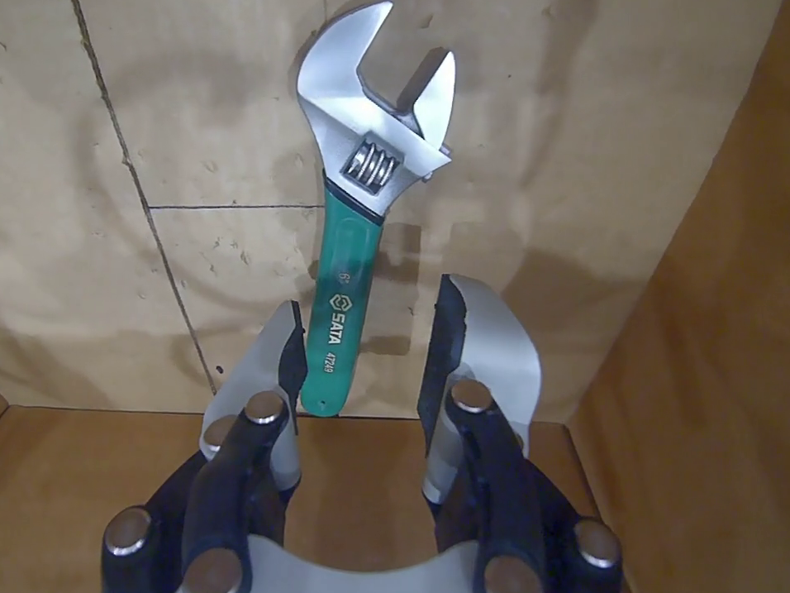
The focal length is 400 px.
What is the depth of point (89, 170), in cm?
12.1
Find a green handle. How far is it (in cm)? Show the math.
Position in the image: (348, 245)
Endpoints: (314, 299), (367, 305)
Apparent size = sqrt((367 - 314)**2 + (305 - 299)**2) = 53 px
Real size ~ 1.8 cm
Depth = focal length * real size / apparent size = 400 * 1.8 / 53 = 13.6 cm
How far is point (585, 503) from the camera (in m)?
0.17
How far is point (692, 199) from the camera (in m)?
0.12
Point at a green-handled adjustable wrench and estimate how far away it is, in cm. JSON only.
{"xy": [377, 148], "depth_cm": 10.7}
